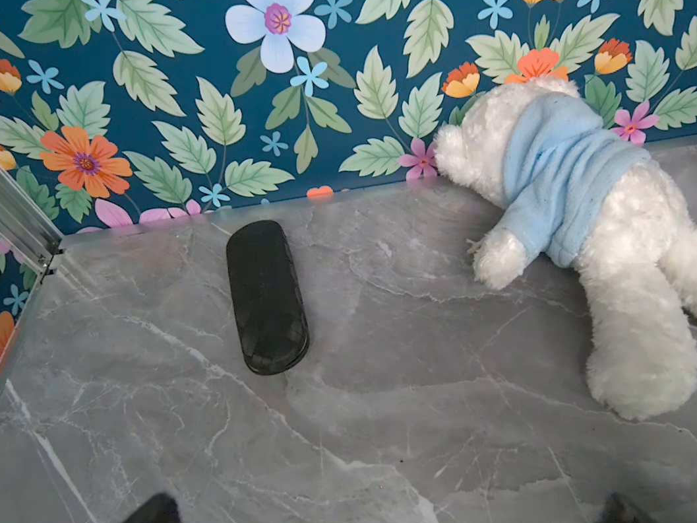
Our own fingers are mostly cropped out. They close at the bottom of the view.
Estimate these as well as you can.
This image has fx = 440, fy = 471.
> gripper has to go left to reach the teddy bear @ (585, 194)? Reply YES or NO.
NO
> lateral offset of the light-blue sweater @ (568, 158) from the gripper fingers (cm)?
Probably 13.9 centimetres right.
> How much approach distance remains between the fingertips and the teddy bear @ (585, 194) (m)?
That'd be 0.266 metres.
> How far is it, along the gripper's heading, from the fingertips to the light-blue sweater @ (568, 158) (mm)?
Roughly 289 millimetres ahead of the tips.
